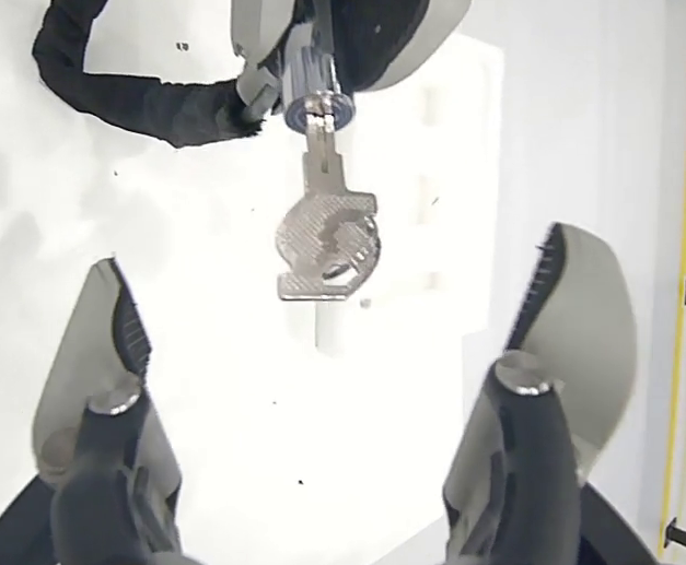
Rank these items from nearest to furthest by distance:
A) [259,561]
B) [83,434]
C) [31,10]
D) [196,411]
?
[83,434] → [31,10] → [196,411] → [259,561]

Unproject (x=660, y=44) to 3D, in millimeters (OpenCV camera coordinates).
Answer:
(1391, -1047, 2195)

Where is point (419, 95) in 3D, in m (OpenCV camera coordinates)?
(0.068, -0.175, 0.481)

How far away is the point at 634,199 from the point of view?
2223 millimetres

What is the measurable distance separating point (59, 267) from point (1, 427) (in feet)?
0.370

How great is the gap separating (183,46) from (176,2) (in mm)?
31

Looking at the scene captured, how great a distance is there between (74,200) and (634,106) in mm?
2338

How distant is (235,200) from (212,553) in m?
0.308

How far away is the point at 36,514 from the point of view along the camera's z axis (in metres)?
0.080

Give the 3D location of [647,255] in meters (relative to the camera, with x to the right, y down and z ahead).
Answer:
(1.403, -0.124, 2.403)

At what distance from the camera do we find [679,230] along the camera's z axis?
2.638 meters

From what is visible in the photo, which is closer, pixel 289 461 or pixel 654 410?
pixel 289 461

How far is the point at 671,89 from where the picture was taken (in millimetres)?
2337

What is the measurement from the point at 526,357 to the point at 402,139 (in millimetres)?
411

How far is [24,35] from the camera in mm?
310

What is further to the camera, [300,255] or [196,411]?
[196,411]

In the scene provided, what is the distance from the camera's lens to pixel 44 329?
13.75 inches

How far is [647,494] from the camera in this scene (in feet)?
9.302

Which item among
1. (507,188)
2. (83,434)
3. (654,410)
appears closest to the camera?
(83,434)

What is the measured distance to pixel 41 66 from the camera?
1.001 ft

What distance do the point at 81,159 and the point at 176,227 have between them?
0.082 m

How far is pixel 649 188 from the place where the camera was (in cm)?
232.0

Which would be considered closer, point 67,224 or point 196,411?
point 67,224
